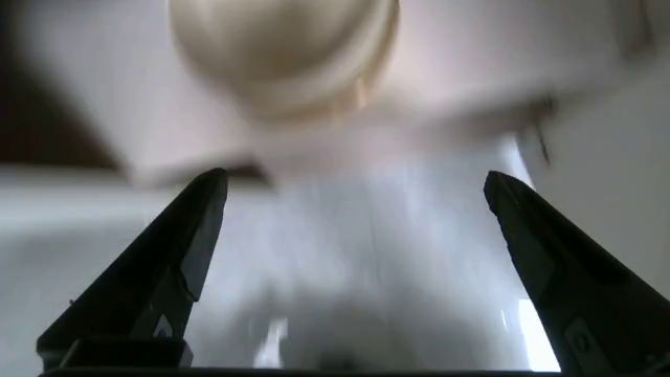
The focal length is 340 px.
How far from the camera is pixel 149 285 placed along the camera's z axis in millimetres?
78

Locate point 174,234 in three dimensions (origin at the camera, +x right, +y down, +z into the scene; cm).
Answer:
(-4.3, 1.2, 9.2)

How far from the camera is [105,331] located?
0.07 metres

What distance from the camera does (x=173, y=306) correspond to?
8.7 centimetres

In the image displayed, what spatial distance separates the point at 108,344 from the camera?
2.52 inches

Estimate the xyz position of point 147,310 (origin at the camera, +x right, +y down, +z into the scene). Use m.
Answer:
(-0.041, 0.027, 0.074)

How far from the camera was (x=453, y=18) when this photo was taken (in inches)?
9.18

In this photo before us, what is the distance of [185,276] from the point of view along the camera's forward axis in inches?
3.58

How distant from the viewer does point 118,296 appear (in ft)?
0.24

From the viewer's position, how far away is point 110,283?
77 mm

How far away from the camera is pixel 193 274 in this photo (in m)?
0.10
